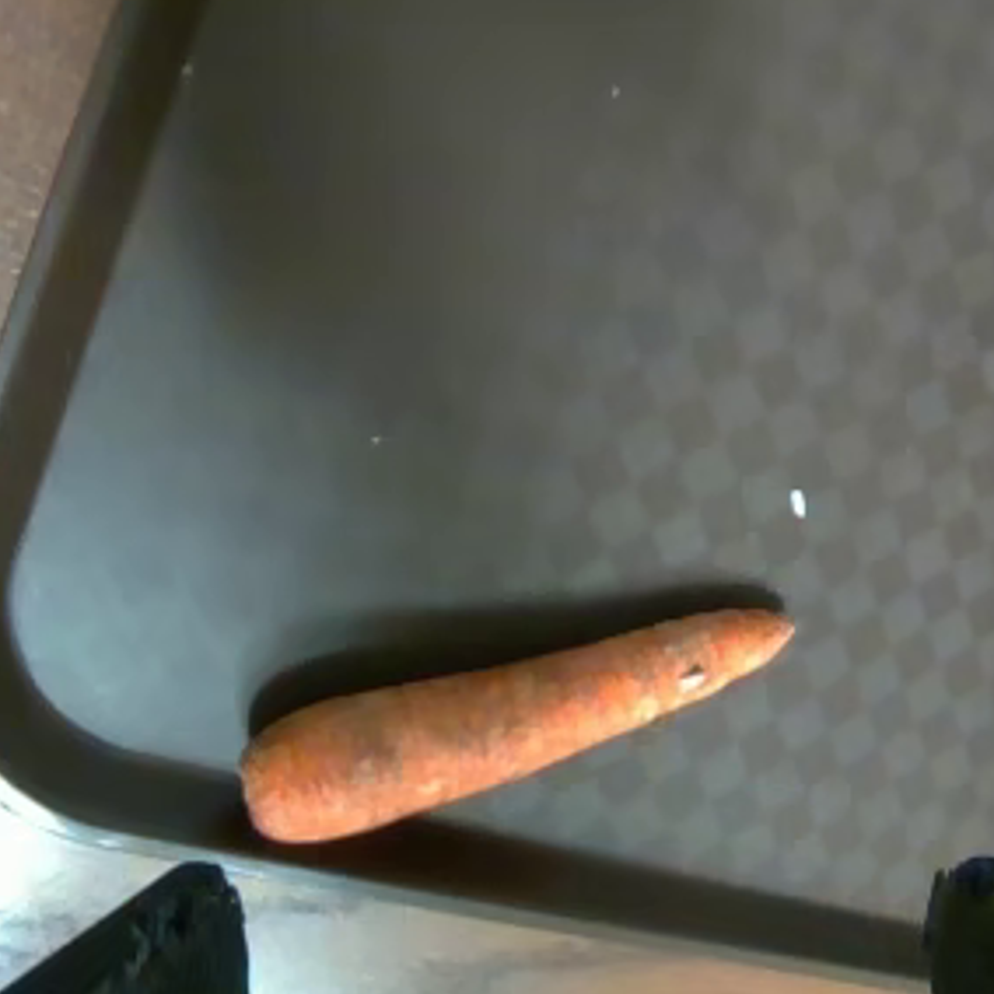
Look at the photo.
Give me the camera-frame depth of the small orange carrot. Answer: ~24.2 centimeters
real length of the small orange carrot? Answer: ~13.1 centimeters
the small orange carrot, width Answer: ~2.4 centimeters
